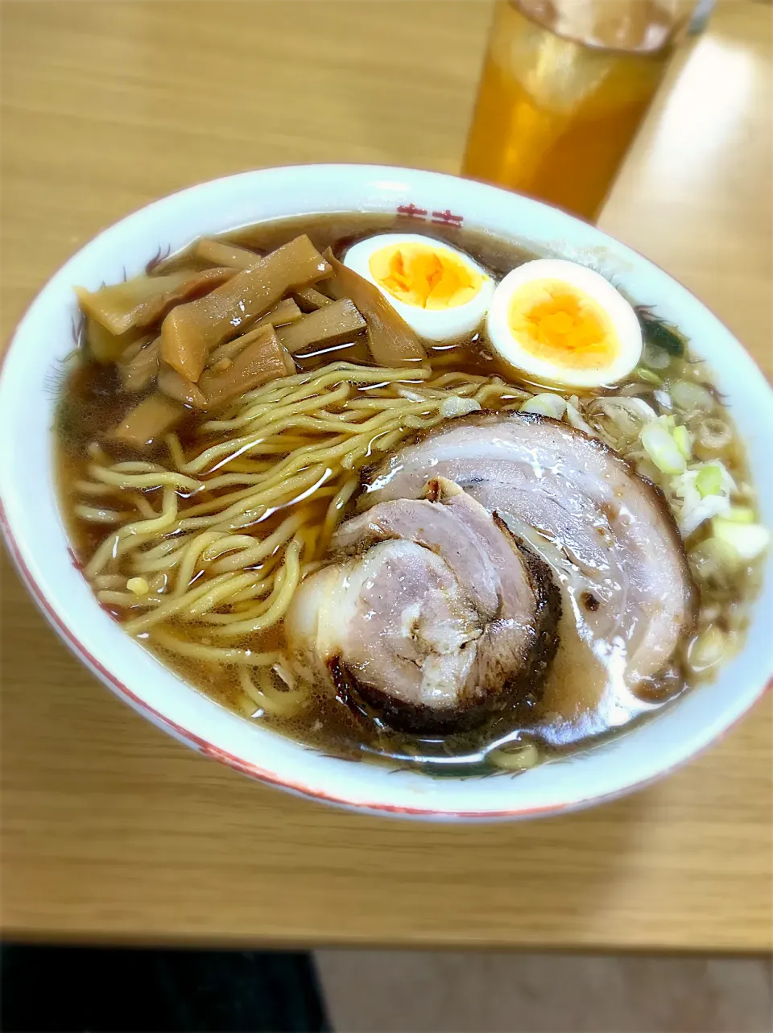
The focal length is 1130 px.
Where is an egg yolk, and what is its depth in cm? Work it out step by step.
Pixel: (423, 276)
Edge pixels: (368, 262), (480, 288)
Span in pixels = √((480 − 368)² + (288 − 262)²) = 115 px
True span ≈ 3.4 cm
Depth = focal length × true span / span in pixels = 1130 × 3.4 / 115 = 33.4 cm
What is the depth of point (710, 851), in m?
0.274
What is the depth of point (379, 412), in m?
0.317
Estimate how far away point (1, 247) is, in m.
0.344
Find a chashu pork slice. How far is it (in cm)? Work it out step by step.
Pixel: (568, 528)
Edge pixels: (441, 426), (686, 627)
Span in pixels = √((686 − 441)² + (627 − 426)²) = 317 px
True span ≈ 8.0 cm
Depth = focal length × true span / span in pixels = 1130 × 8.0 / 317 = 28.5 cm
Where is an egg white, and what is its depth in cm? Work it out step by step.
Pixel: (583, 285)
Edge pixels: (492, 299), (641, 351)
Span in pixels = √((641 − 492)² + (351 − 299)²) = 158 px
True span ≈ 4.6 cm
Depth = focal length × true span / span in pixels = 1130 × 4.6 / 158 = 32.9 cm
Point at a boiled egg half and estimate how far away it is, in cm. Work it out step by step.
Pixel: (564, 324)
Edge pixels: (494, 298), (638, 355)
Span in pixels = √((638 − 494)² + (355 − 298)²) = 155 px
True span ≈ 4.6 cm
Depth = focal length × true span / span in pixels = 1130 × 4.6 / 155 = 33.5 cm
